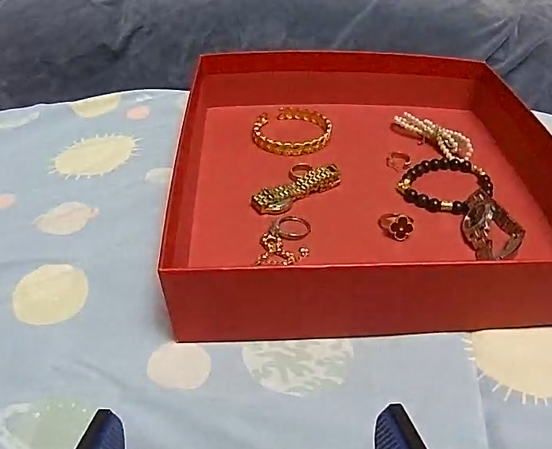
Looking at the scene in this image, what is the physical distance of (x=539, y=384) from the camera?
208mm

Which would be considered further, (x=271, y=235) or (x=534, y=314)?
(x=271, y=235)

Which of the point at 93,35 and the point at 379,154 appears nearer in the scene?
the point at 379,154

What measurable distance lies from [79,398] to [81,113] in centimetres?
28.0

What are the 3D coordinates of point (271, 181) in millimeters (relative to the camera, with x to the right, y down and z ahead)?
(-3, -29, 324)

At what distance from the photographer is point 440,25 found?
30.38 inches

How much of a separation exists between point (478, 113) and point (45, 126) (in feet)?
1.22

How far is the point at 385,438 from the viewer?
0.10m

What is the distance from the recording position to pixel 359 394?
206 mm

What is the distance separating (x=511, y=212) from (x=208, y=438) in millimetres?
240

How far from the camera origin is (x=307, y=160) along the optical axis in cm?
34.5

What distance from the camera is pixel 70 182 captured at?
1.065 ft

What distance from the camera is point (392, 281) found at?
20.4 cm

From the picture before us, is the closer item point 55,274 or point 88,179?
point 55,274

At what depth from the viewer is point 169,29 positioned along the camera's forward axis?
78.2cm

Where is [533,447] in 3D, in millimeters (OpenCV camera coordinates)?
(117, 95, 182)

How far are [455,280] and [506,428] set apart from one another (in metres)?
0.07
